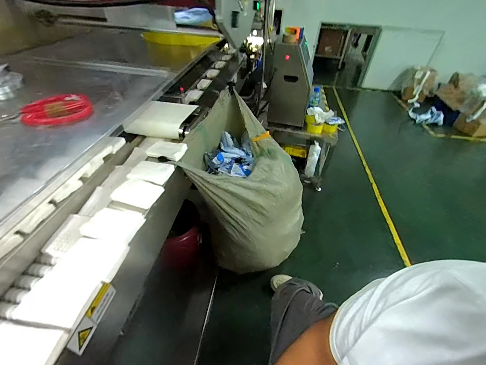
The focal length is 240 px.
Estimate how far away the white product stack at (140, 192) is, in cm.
57.6
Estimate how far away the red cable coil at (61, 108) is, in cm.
39.6
